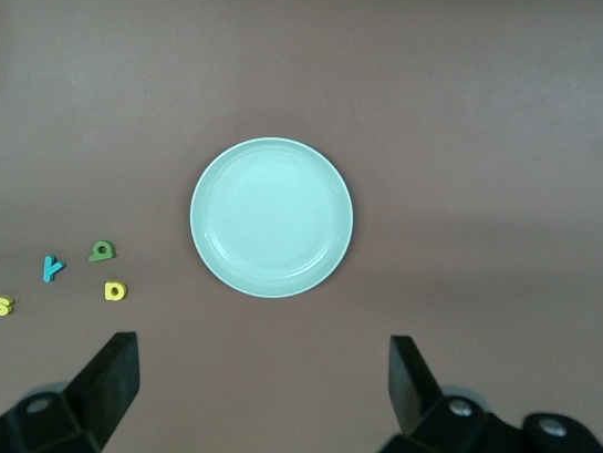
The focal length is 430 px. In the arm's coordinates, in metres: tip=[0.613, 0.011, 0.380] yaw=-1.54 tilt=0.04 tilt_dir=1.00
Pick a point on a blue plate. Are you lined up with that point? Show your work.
Blue plate: pixel (272, 204)
Going straight down, the gripper lands at: (293, 207)
Offset right in the picture: about -0.026 m
Offset up in the picture: about 0.005 m
Picture right, in the arm's axes = (cos(yaw), sin(yaw)) = (cos(-1.54), sin(-1.54)) = (0.031, -1.000)
Picture up, in the arm's axes = (-sin(yaw), cos(yaw)) = (1.000, 0.031)
Move = offset right * picture right + offset up * picture up = -0.026 * (0.031, -1.000) + 0.005 * (1.000, 0.031) = (0.004, 0.026) m
Goal = tip + move = (0.613, 0.011) + (0.004, 0.026) = (0.617, 0.037) m
Length of the move = sqrt(0.004^2 + 0.026^2) = 0.026 m
Lined up (within 0.02 m)? 0.026 >= 0.02, so no
